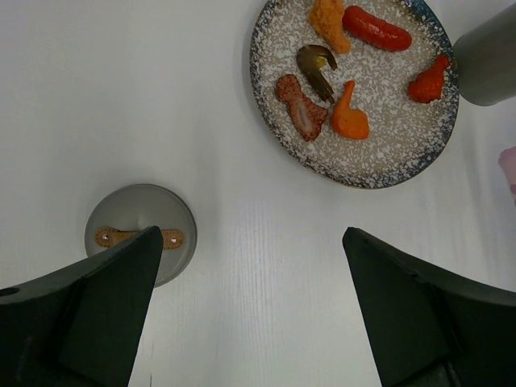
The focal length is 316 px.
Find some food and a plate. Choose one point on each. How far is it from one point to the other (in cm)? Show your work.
Food: pixel (378, 26), depth ≈ 36.5 cm
Plate: pixel (387, 154), depth ≈ 38.7 cm
Difference across the image ≈ 14.8 cm
Depth difference = 38.7 − 36.5 = 2.2 cm
Total distance = √(difference across the image² + depth difference²) = √(14.8² + 2.2²) = 15.0 cm
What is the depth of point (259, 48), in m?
0.35
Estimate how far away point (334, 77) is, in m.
0.38
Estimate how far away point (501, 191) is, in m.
0.43
